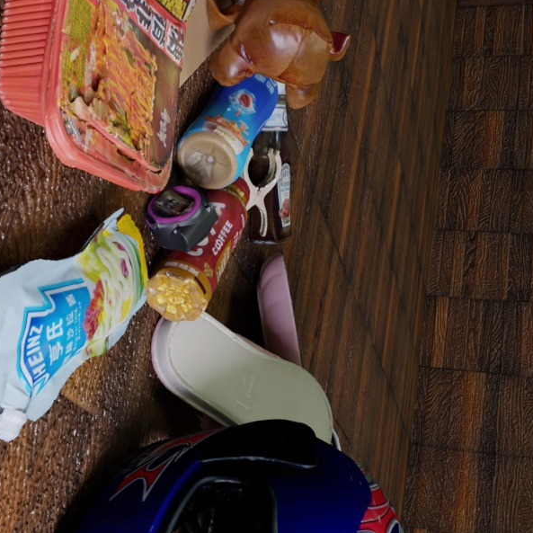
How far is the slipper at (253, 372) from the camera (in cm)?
82.6
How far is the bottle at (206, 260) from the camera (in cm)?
77.5
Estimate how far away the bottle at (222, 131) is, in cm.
83.8
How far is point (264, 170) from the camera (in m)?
0.962
